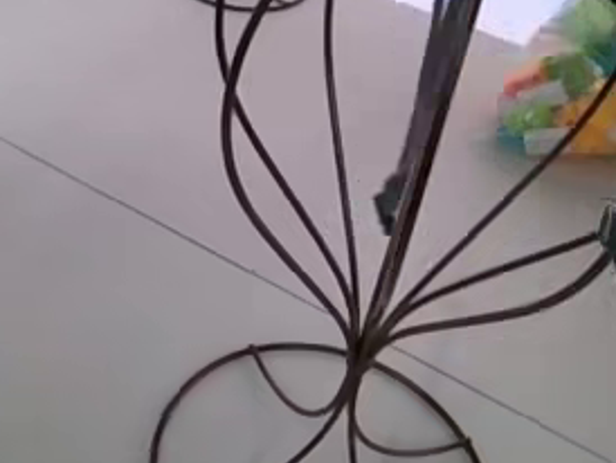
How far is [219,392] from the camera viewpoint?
362mm

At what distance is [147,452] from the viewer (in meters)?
0.335

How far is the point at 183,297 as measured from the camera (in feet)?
1.319

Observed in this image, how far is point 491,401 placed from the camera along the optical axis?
389 millimetres

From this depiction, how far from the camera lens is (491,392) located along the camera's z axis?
39.3 cm

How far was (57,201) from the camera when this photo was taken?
0.441m
